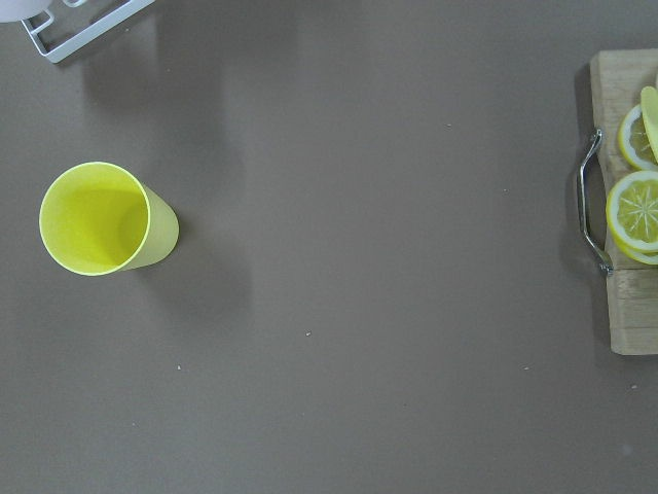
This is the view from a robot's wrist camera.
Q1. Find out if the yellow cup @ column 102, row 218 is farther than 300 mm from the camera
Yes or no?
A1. Yes

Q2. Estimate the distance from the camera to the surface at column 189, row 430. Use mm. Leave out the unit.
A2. 384

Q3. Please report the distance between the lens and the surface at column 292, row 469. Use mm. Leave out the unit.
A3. 378

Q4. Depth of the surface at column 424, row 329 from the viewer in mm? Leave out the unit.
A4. 381

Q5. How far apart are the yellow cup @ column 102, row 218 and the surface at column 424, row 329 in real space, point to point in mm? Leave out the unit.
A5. 268

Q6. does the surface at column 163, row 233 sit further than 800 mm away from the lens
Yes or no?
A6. No

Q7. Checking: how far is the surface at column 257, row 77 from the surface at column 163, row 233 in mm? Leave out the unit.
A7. 155

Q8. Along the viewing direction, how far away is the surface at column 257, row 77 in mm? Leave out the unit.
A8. 404

